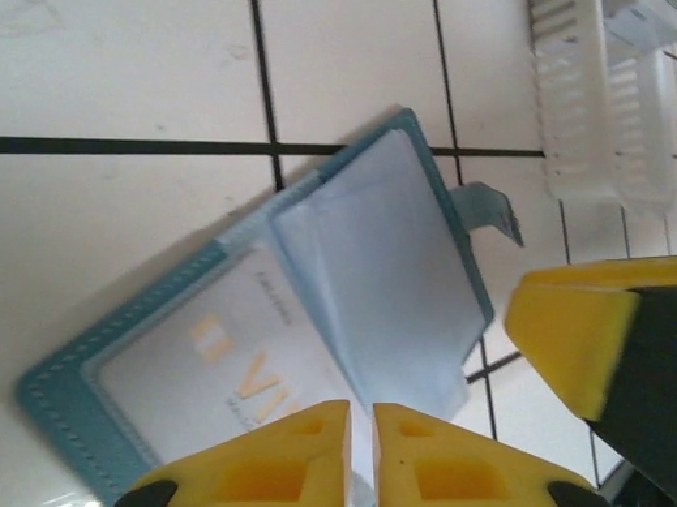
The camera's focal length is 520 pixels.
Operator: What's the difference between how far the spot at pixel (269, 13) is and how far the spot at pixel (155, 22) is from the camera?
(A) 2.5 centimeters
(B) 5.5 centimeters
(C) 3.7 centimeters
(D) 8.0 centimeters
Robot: A
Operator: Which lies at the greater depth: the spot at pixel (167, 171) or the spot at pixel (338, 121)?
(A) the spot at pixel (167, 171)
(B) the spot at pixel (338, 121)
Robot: B
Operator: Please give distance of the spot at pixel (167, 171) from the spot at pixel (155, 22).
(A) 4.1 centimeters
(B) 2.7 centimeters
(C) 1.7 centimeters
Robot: A
